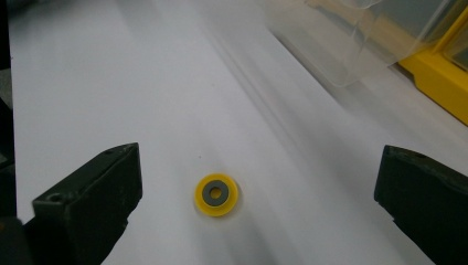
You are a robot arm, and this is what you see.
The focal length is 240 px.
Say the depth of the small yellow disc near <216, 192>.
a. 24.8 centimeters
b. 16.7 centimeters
b.
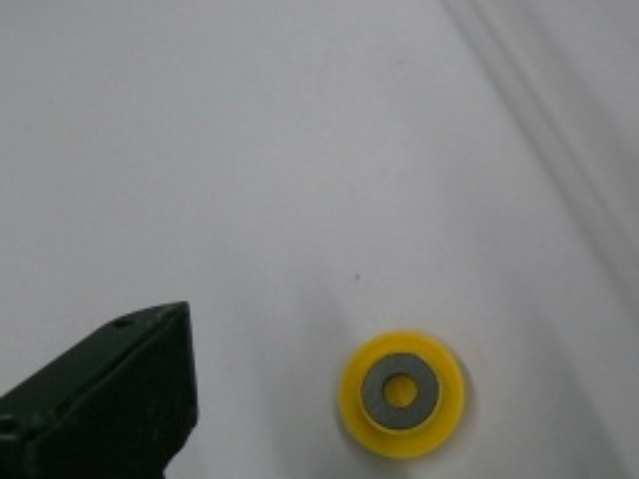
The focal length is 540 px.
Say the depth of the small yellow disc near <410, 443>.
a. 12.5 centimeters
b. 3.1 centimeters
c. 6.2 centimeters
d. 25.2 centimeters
a.
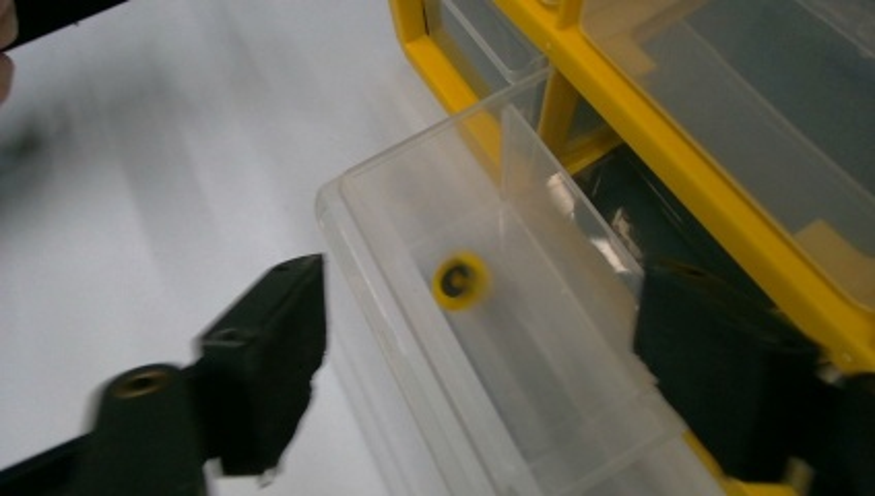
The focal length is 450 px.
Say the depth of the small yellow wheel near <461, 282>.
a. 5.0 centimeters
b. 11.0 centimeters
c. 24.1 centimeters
c.
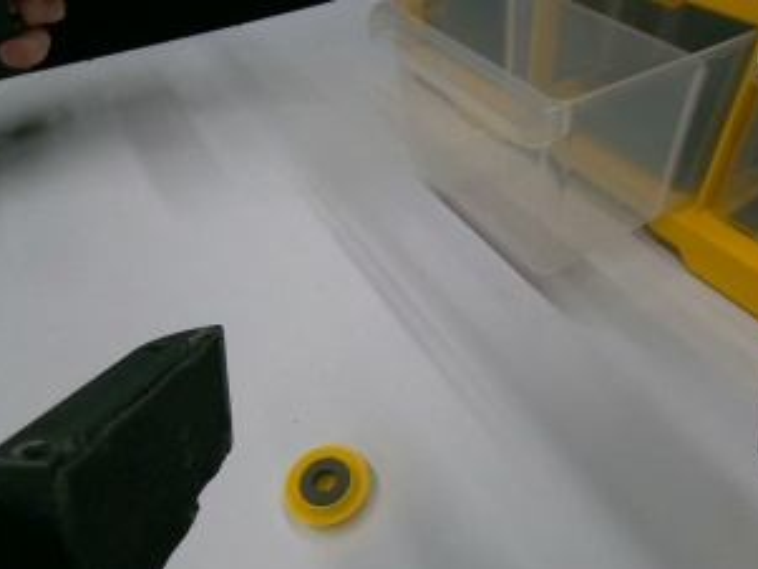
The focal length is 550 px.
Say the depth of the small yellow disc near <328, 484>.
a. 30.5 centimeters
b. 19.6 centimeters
b.
